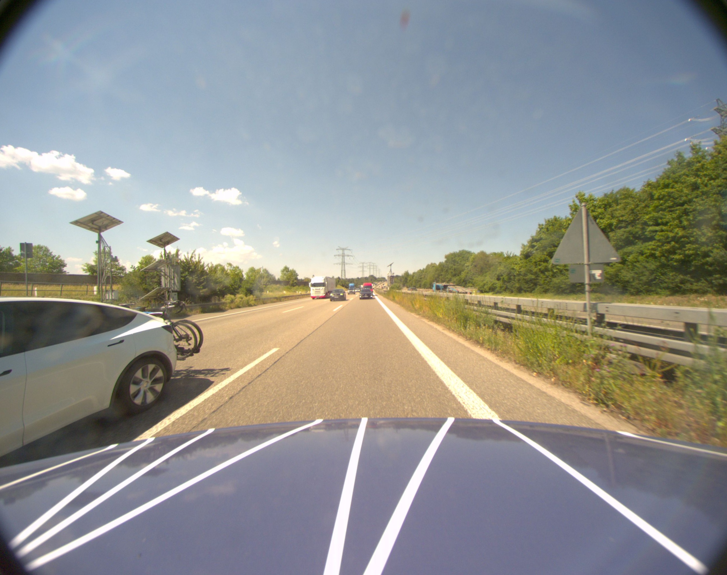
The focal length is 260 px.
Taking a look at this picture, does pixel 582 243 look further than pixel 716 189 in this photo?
No

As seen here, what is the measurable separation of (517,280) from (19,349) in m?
52.4

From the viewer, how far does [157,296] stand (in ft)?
64.1

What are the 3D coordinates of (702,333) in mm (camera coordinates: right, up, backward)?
(4211, -532, -3182)

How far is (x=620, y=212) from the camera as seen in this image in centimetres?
2844

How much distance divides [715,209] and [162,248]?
43920mm

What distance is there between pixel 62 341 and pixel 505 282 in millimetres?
56144

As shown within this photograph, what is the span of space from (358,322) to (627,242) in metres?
32.5

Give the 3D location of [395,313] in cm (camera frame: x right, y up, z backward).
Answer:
(197, -144, -1620)

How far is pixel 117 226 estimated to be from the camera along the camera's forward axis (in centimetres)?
1668

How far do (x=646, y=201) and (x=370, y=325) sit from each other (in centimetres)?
3510

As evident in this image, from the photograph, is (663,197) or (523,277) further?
(523,277)

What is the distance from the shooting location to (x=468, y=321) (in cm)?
841

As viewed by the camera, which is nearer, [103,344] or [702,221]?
[103,344]

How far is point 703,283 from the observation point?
20681mm

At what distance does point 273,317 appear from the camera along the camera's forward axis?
635 inches

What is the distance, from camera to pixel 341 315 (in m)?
16.0

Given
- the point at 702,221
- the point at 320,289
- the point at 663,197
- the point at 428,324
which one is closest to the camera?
the point at 428,324

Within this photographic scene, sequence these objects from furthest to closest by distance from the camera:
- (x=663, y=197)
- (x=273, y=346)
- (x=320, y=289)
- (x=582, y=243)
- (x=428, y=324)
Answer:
1. (x=320, y=289)
2. (x=663, y=197)
3. (x=428, y=324)
4. (x=273, y=346)
5. (x=582, y=243)

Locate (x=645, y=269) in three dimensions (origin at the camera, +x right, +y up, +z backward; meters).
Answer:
(26.99, 2.00, -24.53)

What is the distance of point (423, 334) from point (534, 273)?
40.3 m

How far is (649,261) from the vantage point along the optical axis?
24.2m

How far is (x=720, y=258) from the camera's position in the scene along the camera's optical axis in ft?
62.6
